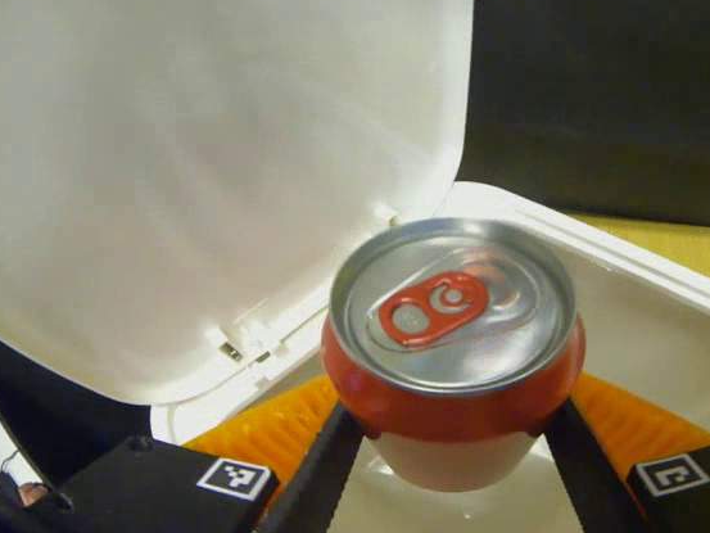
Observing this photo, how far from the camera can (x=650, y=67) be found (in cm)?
24.4

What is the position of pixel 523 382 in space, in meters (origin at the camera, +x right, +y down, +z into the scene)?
(0.034, 0.030, 0.081)

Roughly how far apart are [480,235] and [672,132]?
0.351m

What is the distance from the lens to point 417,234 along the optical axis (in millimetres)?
98

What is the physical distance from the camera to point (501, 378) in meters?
0.080

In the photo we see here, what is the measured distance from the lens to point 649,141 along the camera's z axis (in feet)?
0.997

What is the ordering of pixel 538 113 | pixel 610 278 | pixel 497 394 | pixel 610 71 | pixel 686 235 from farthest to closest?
pixel 686 235 → pixel 538 113 → pixel 610 71 → pixel 610 278 → pixel 497 394

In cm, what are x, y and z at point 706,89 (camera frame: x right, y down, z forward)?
(30.4, -17.1, 22.9)

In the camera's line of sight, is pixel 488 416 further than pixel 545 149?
No

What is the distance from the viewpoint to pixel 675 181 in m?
0.333

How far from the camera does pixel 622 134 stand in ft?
1.024

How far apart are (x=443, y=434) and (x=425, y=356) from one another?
0.080 ft

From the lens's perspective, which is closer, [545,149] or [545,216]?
[545,216]

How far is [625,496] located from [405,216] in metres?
0.142

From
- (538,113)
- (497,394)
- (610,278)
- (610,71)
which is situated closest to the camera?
(497,394)

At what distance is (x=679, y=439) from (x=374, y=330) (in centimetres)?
8.5

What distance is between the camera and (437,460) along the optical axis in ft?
0.349

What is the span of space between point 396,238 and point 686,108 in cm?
35.8

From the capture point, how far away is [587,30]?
0.248 m

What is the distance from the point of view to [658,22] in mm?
208

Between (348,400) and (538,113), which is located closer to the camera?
(348,400)

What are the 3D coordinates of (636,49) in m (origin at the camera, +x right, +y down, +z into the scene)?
(0.229, -0.205, 0.238)
